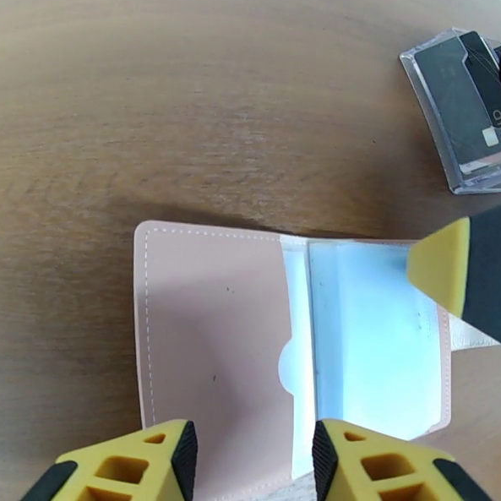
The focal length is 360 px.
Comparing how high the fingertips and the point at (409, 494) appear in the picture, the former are higher.
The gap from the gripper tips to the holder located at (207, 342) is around 5.0 cm.
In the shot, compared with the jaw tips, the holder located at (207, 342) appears higher.
